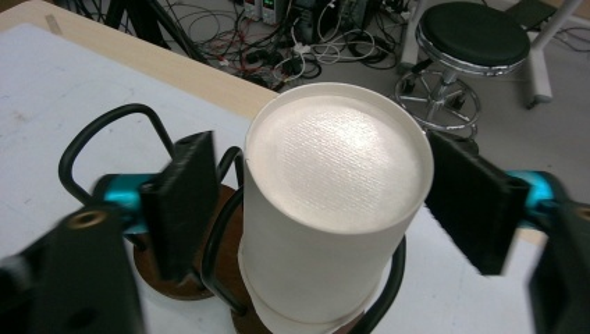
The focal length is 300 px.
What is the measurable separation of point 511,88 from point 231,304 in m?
1.681

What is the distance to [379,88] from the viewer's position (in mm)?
1398

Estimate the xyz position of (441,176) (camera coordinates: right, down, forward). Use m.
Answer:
(0.046, 0.003, 0.094)

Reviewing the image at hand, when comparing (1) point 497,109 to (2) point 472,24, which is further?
(1) point 497,109

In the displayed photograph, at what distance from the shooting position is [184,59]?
44.8 cm

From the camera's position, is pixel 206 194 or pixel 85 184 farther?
pixel 85 184

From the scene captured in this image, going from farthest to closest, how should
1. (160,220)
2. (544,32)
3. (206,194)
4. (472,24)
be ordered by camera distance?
(544,32) → (472,24) → (206,194) → (160,220)

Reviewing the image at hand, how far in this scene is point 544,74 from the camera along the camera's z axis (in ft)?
4.431

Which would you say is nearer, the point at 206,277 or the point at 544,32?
the point at 206,277

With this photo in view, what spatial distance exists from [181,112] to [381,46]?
4.764 ft

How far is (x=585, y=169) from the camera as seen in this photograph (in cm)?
117.0

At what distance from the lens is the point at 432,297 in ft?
0.834

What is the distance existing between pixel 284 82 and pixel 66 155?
124.9 cm

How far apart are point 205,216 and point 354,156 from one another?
49mm

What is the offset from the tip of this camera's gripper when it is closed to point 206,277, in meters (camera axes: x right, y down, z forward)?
(-0.051, 0.047, 0.033)

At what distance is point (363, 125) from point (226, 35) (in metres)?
1.655

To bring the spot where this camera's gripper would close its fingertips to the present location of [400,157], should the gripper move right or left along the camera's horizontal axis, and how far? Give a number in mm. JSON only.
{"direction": "right", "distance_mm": 22}

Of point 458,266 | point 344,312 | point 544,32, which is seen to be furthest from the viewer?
point 544,32

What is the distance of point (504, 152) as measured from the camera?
3.938 feet

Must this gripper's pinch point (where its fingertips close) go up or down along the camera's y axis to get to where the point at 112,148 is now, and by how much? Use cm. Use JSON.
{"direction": "up", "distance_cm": 2.7}

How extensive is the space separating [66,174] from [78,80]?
289 millimetres

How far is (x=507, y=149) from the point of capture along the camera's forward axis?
1.210m

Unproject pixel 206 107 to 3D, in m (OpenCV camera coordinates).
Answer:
(-0.107, -0.071, 0.368)

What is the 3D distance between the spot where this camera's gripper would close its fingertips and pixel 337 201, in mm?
31

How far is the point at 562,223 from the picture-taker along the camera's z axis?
64 millimetres

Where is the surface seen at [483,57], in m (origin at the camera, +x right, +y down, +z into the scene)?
(0.513, -0.296, 0.816)

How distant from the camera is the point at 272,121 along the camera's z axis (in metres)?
0.093
